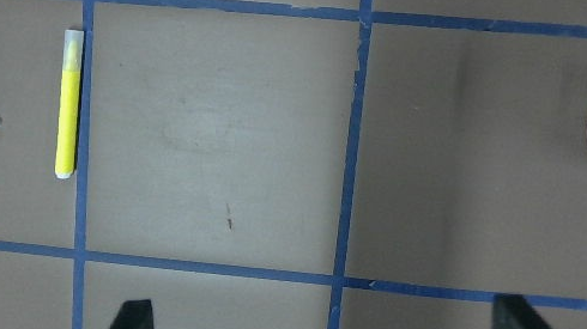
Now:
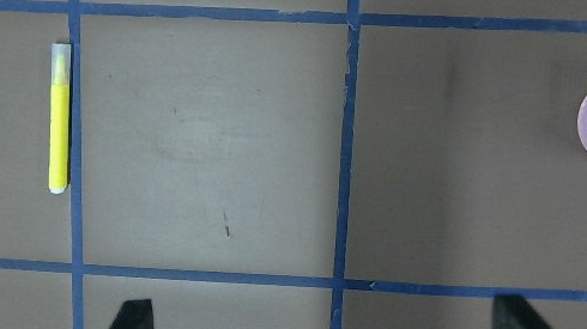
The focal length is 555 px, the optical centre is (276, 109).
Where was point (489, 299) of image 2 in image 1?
[490, 301]
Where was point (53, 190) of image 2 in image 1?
[59, 175]
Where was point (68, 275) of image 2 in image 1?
[70, 261]
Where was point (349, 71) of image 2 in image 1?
[358, 68]
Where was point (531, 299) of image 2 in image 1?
[532, 303]
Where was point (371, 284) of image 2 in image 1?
[371, 283]
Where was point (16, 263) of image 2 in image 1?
[19, 246]
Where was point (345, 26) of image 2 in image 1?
[357, 24]
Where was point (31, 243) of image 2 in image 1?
[36, 227]
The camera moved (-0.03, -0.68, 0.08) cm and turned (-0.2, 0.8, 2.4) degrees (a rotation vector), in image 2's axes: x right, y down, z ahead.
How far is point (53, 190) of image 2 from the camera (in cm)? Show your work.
In image 1: (59, 175)
Lens distortion: small
With the camera's turn undone = (59, 175) rotated by (0.2, -0.8, -2.4) degrees = (53, 183)
Shift in y = 183 − 190 = -7 px, too small to triangulate
Estimated depth ≈ 49.3 cm
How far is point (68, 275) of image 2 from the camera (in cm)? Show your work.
In image 1: (70, 261)
Lens distortion: small
With the camera's turn undone = (70, 261) rotated by (0.2, -0.8, -2.4) degrees = (68, 268)
Shift in y = 268 − 275 = -7 px, too small to triangulate
Estimated depth ≈ 51.8 cm
